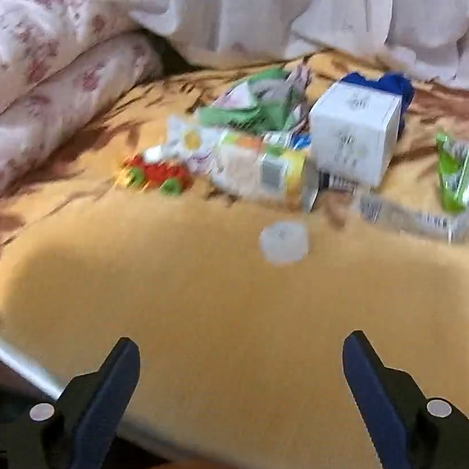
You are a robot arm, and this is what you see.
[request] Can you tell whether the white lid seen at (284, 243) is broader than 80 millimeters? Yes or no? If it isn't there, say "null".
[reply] no
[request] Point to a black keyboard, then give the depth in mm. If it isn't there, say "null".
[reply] null
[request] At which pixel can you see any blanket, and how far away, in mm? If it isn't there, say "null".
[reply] (296, 314), 190 millimeters
